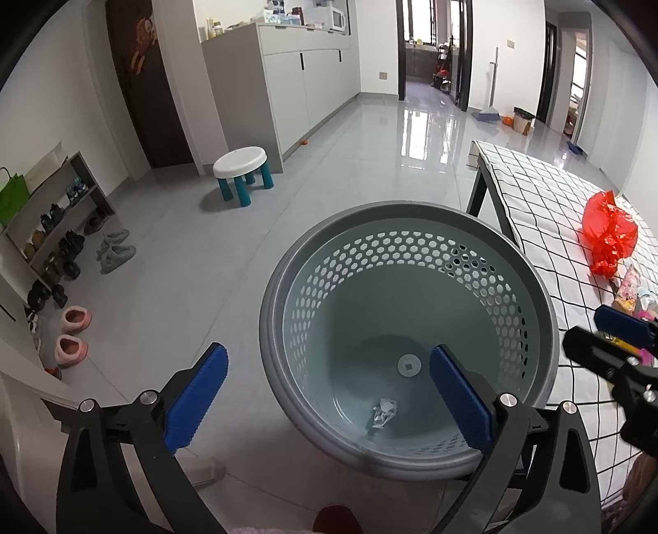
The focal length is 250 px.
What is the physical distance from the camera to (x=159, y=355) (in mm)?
659

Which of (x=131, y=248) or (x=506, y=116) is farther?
(x=506, y=116)

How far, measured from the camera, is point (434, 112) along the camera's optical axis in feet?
6.827

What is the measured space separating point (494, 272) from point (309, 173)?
3.893 ft

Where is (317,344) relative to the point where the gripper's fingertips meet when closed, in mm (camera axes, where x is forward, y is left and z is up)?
(167, 14, -50)

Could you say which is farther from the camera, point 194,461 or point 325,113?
point 325,113

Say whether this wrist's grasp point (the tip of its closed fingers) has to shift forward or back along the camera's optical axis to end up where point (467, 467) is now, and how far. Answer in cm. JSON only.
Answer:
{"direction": "back", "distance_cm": 2.5}

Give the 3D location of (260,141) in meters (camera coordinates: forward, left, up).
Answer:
(1.158, 0.364, 0.702)

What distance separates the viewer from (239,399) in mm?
577

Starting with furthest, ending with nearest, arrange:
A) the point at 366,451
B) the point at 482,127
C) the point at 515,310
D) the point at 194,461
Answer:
the point at 482,127 > the point at 194,461 > the point at 515,310 > the point at 366,451

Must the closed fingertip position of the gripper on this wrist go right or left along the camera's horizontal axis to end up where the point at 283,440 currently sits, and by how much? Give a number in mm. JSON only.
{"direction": "left", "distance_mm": 112}

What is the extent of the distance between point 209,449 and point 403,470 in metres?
0.613

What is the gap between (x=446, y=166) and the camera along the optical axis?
50.30 inches

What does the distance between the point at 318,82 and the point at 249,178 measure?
91.7cm

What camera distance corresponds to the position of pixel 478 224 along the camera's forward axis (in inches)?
9.29

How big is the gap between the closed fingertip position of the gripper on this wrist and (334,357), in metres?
0.268

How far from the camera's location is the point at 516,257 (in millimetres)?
207

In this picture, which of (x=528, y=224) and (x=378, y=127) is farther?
(x=378, y=127)

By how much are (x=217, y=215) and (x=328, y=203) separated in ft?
1.733

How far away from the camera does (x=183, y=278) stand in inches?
33.75

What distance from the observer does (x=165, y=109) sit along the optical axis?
49.55 inches

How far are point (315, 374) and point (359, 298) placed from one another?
0.118m

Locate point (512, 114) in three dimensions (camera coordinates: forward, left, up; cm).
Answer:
(186.3, -210.3, 184.4)

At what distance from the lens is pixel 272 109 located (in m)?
1.014

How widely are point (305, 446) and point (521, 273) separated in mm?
563

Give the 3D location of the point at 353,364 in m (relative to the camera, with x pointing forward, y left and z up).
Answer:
(0.407, -0.042, -0.153)

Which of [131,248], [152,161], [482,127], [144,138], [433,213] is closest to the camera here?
[433,213]
